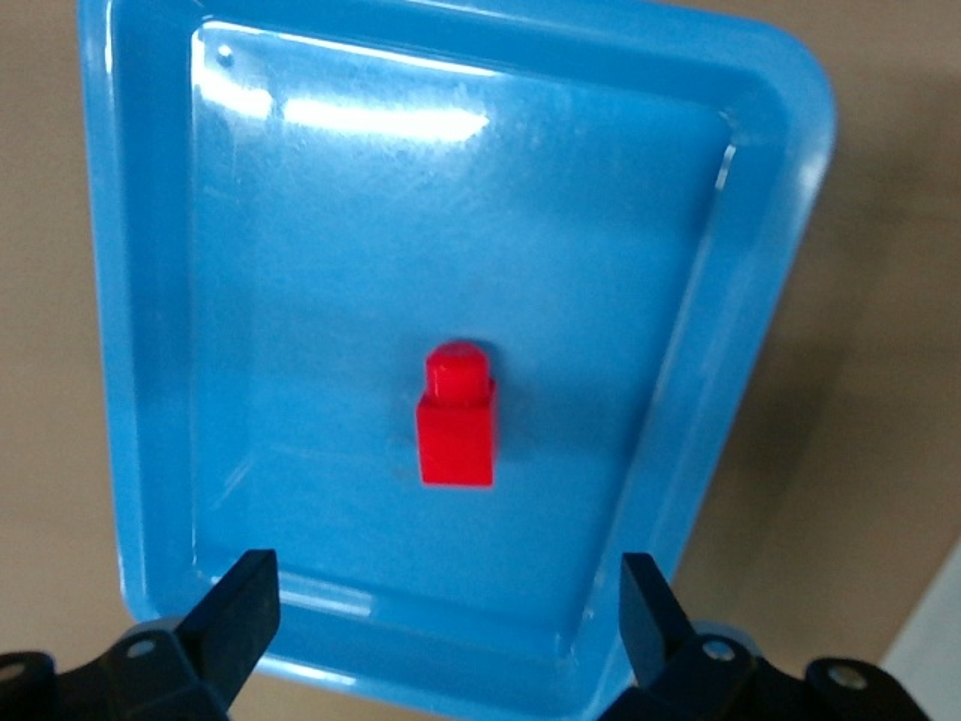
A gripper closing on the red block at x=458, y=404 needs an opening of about 3.2 cm.
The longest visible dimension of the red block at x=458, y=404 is 6.2 cm.
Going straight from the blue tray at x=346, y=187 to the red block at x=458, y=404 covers 10.1 cm.
